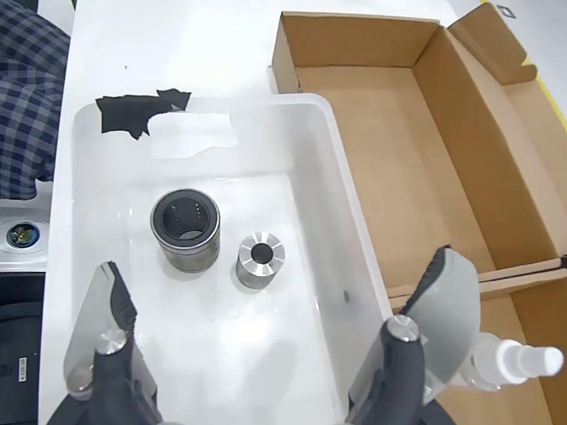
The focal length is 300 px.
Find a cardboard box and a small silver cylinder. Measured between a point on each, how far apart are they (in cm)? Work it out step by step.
Cardboard box: pixel (459, 154), depth ≈ 35.2 cm
Small silver cylinder: pixel (262, 253), depth ≈ 24.9 cm
Offset in the image plane ≈ 26.5 cm
Depth offset = 35.2 − 24.9 = 10.3 cm
Total distance = √(offset in the image plane² + depth offset²) = √(26.5² + 10.3²) = 28.4 cm
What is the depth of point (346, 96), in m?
0.37
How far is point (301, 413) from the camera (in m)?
0.26
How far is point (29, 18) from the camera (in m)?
0.42
